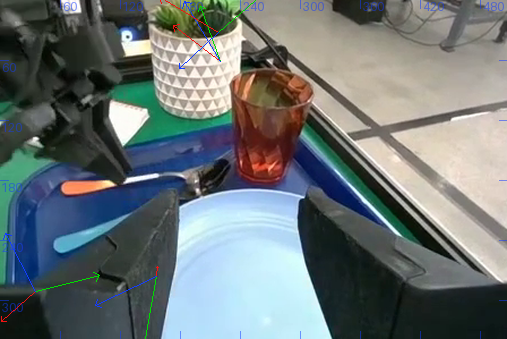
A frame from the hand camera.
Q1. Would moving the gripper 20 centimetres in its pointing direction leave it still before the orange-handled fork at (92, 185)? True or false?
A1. True

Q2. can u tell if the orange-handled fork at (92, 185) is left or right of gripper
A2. Left

